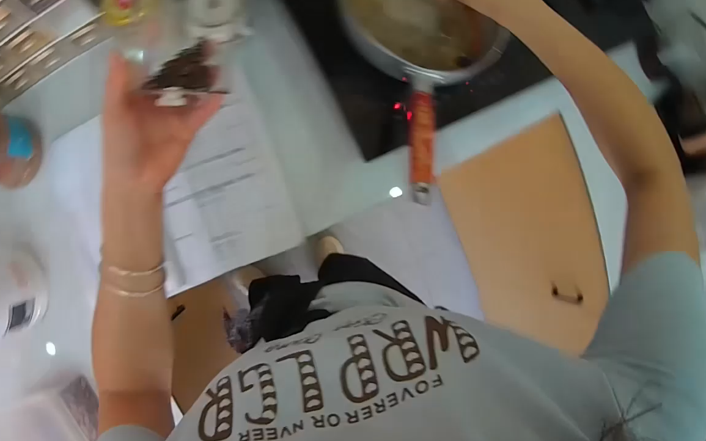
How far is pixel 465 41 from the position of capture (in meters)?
0.483

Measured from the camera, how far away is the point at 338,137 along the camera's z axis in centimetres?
55.8

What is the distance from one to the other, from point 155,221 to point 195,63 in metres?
0.142

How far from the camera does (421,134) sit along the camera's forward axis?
1.269ft

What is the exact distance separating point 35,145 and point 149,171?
1.340 feet

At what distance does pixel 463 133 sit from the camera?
1.912ft

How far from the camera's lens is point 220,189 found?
1.717ft

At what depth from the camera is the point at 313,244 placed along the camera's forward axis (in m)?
1.338

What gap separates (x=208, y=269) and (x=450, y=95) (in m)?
0.425

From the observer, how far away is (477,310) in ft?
4.924

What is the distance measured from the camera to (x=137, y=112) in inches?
10.35

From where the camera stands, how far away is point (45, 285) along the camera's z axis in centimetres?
47.6

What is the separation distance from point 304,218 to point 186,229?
176 millimetres

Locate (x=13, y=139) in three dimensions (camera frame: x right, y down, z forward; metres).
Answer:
(-0.519, -0.126, 0.394)

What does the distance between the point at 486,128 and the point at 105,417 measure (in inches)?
25.98

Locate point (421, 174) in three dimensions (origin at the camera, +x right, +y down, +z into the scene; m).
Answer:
(0.071, -0.046, 0.380)

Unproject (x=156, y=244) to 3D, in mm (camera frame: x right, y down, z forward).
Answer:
(-162, 22, 283)
